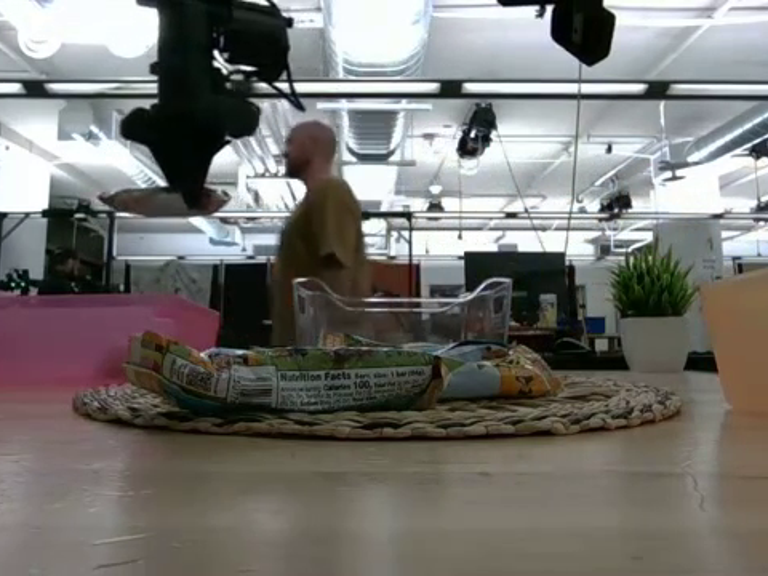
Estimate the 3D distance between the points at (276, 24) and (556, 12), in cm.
28.3
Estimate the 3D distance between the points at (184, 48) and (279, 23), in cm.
10.8
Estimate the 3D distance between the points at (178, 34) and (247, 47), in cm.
7.0
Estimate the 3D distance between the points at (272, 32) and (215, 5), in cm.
6.2
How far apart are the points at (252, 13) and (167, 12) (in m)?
0.086
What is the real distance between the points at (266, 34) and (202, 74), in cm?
8.3
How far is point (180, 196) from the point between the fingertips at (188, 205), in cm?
1.3
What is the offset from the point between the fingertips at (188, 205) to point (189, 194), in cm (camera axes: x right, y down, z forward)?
0.6, -1.0, -1.3
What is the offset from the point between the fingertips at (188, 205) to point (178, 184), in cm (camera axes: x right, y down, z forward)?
-0.9, -2.2, -0.3
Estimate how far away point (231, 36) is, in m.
0.544
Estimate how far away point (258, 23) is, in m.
0.549
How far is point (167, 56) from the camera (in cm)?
51.6
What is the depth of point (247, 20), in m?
0.543
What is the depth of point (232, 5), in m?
0.543
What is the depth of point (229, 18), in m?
0.549
